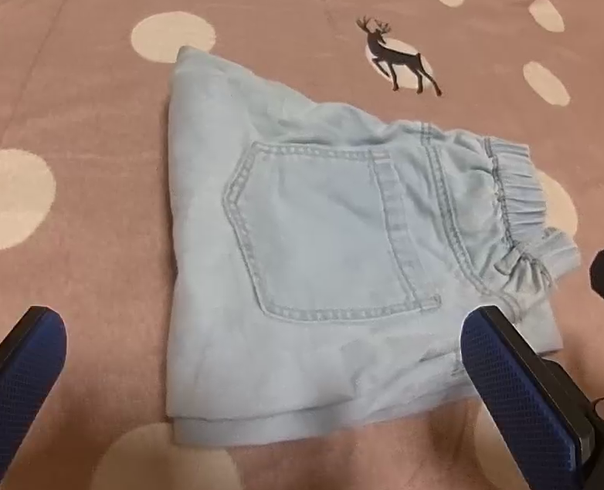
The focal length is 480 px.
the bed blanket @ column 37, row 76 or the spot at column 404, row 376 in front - the spot at column 404, row 376
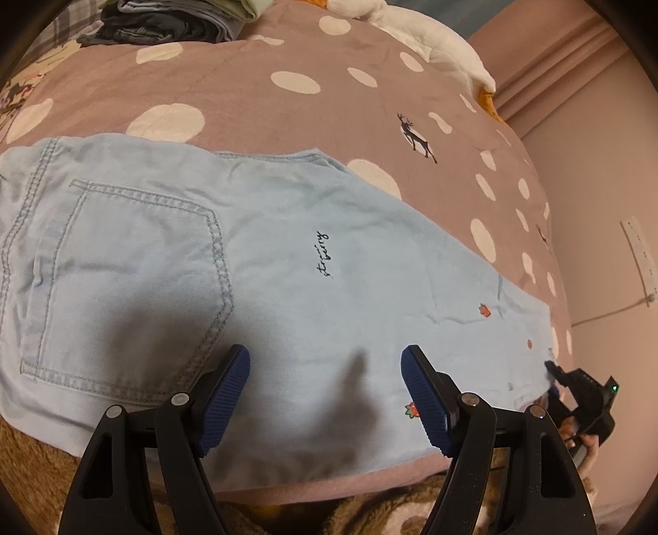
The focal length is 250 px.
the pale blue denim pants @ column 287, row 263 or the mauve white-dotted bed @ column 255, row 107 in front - the pale blue denim pants
